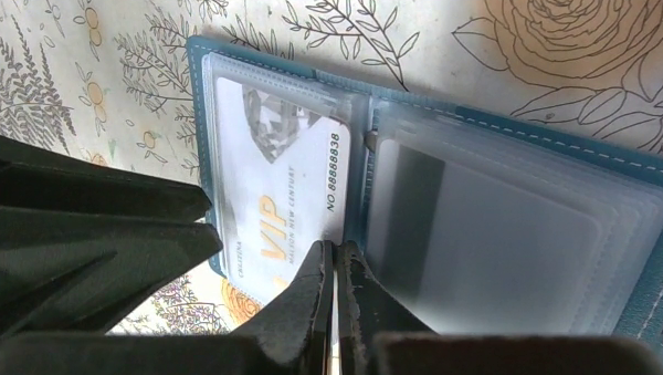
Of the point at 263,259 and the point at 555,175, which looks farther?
the point at 263,259

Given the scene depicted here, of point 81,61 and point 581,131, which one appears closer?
point 581,131

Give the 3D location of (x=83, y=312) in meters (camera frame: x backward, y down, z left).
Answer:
(-0.159, 0.042, 0.082)

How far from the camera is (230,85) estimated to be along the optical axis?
0.514 feet

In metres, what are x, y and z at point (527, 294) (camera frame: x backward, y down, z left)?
(-0.120, 0.027, -0.050)

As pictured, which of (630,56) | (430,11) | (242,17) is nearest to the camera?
(630,56)

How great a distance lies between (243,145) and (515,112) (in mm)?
88

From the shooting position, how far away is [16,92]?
289mm

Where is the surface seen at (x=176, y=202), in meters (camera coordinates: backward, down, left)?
(-0.177, 0.006, 0.057)

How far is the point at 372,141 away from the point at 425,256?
1.42 inches

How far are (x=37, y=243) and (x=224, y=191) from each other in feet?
0.21

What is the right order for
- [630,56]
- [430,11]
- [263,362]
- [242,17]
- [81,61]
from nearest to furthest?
[263,362] < [630,56] < [430,11] < [242,17] < [81,61]

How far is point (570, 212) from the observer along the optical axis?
0.11m

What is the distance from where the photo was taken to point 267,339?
2.96 inches

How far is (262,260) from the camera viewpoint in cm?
17.8

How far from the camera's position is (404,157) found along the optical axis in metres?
0.13

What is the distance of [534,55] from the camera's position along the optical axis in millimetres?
108

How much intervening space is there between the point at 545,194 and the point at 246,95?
3.66 inches

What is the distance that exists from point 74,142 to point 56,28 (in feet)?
0.20

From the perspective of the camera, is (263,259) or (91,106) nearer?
(263,259)

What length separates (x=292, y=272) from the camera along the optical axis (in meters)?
0.17

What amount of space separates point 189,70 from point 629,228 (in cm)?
15.4

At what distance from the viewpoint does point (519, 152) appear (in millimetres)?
112
